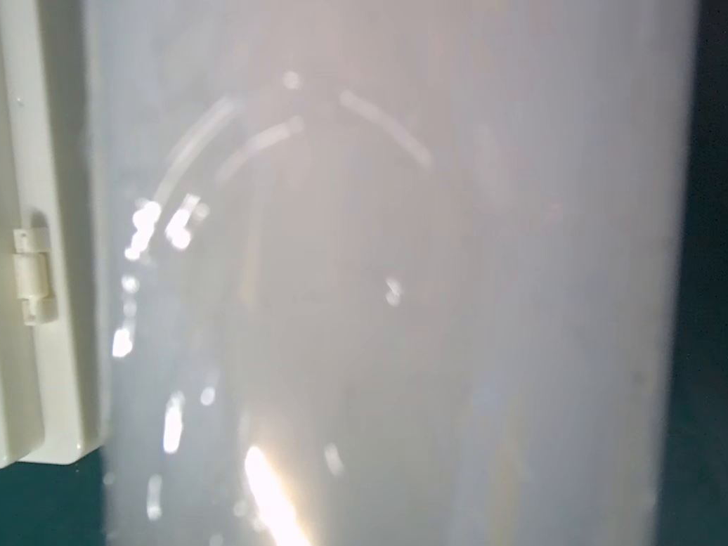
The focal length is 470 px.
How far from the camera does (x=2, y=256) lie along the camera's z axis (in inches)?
5.56

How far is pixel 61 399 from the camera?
148 mm

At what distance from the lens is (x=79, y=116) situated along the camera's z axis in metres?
0.14

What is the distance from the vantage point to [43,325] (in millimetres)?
145

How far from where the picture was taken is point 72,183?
14.3 cm

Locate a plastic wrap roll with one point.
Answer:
[380, 265]

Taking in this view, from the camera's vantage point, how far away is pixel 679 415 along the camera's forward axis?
13.7cm

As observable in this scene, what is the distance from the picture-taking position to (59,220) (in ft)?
0.46

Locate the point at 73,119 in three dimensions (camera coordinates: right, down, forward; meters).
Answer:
(-0.086, -0.042, 0.142)

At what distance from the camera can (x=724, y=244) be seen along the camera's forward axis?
13.2 centimetres

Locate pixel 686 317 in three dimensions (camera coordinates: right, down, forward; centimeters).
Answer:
(9.2, 1.2, 13.5)
